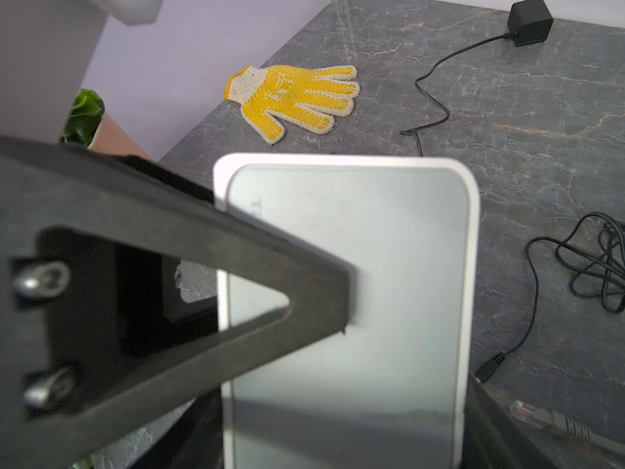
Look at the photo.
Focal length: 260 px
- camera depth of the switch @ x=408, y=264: 6.8 cm
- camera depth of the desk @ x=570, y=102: 25.4 cm
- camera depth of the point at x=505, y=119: 27.3 cm
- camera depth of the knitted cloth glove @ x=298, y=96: 40.2 cm
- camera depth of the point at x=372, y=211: 6.8 cm
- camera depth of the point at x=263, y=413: 7.6 cm
